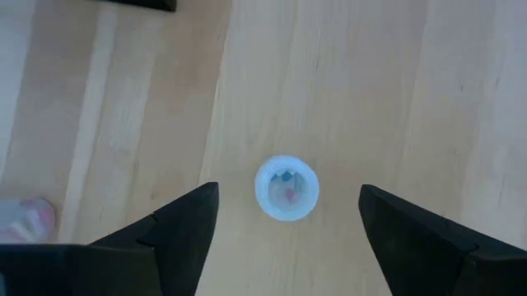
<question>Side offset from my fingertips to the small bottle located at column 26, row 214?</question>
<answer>left: 169 mm</answer>
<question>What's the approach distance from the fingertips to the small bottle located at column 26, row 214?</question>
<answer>53 mm</answer>
